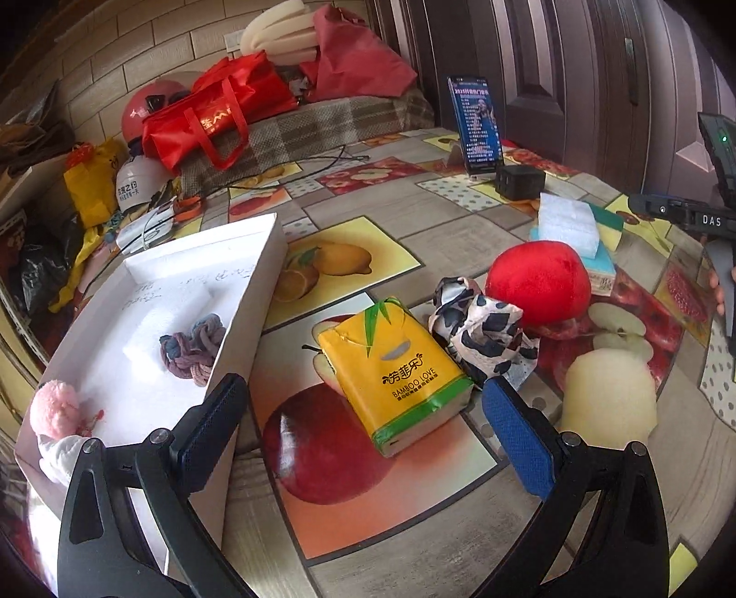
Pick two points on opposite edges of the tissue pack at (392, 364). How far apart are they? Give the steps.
True size: about 5.3 cm
Opposite edges: (346, 400), (431, 335)
Size in pixels = sqrt((431 - 346)^2 + (400 - 335)^2) = 107 px
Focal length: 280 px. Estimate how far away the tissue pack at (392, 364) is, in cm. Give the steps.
Depth = focal length * true size / size in pixels = 280 * 5.3 / 107 = 13.9 cm
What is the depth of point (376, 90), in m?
0.606
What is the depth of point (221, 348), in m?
0.137
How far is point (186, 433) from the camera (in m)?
0.066
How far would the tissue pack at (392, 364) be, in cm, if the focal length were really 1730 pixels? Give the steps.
Depth = focal length * true size / size in pixels = 1730 * 5.3 / 107 = 85.7 cm
